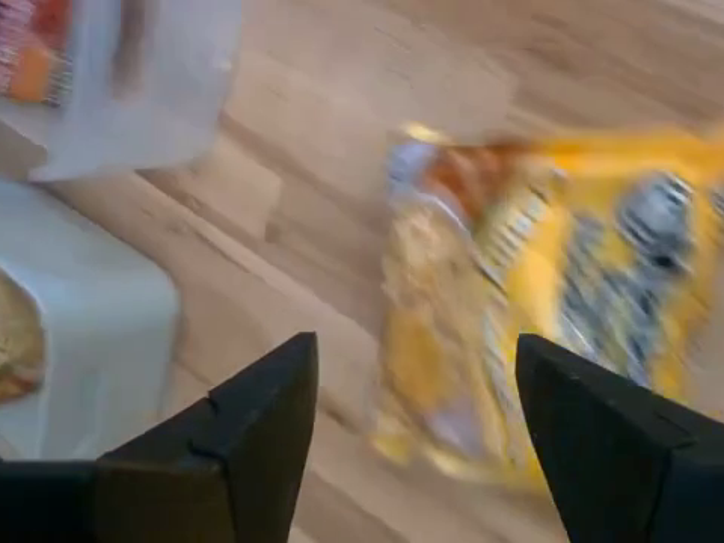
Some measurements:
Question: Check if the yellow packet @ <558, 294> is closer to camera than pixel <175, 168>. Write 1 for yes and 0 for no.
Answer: 1

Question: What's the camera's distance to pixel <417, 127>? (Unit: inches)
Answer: approx. 8 in

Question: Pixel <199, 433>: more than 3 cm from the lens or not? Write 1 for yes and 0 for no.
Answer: 1

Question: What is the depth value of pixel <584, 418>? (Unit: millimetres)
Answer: approx. 75 mm

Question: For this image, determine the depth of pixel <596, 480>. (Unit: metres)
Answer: approx. 0.07 m

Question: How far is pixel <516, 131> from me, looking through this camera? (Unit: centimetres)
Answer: approx. 19 cm

